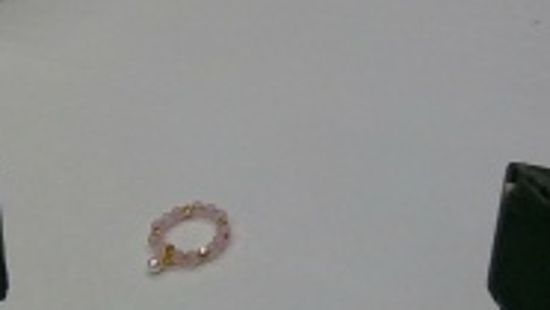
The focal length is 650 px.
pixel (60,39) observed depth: 330 mm.
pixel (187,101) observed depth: 279 mm.
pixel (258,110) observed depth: 273 mm.
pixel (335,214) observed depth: 221 mm.
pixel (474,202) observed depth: 227 mm.
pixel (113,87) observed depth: 290 mm.
